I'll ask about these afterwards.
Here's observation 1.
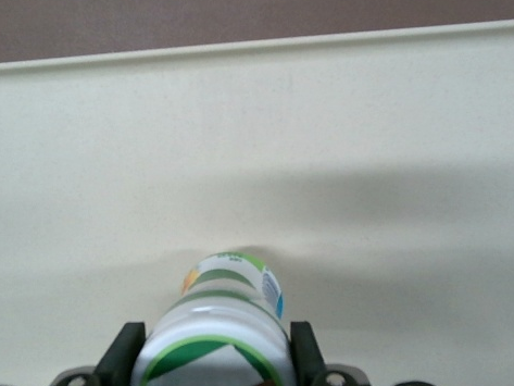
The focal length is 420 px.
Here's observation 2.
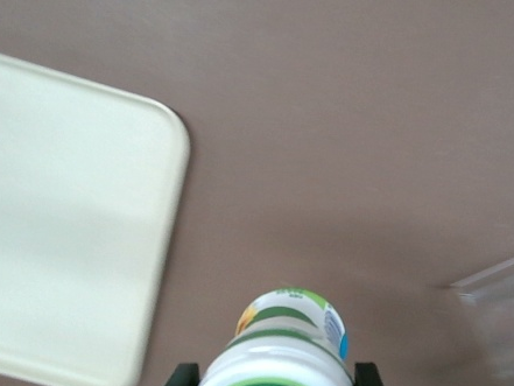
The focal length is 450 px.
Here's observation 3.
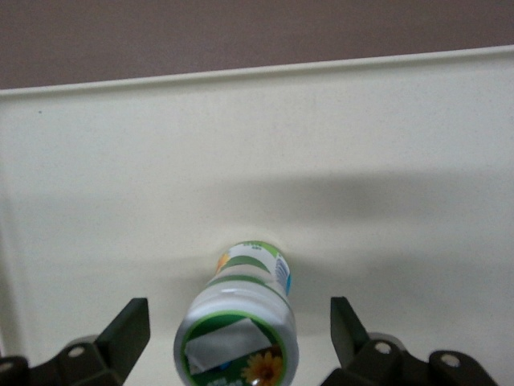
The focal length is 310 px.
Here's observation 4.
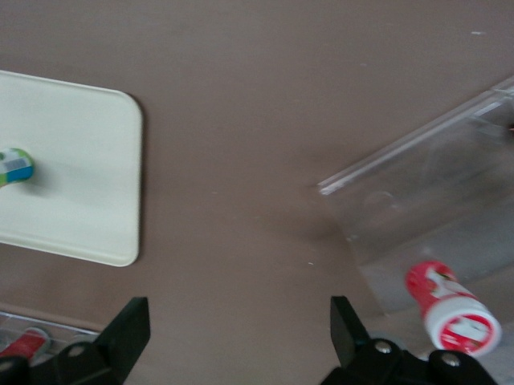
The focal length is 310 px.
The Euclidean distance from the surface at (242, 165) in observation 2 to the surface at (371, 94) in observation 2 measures 11.8 cm.
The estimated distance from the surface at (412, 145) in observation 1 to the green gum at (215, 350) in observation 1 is 15.7 cm.
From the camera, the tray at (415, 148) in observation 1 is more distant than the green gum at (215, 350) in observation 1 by 10.3 cm.
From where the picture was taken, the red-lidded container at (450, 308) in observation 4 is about 26.8 cm away.
